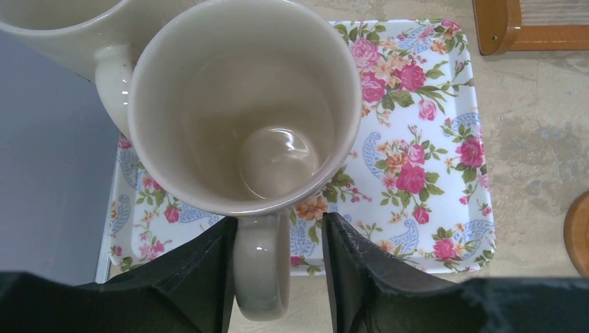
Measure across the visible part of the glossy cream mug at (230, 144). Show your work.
Actual span ≈ 7.3 cm
Opposite edges: (130, 104), (326, 183)
Span in pixels = √((326 − 130)² + (183 − 104)²) = 211 px
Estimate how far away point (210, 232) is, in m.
0.113
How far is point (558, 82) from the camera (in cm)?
26.1
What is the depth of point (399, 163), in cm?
24.8
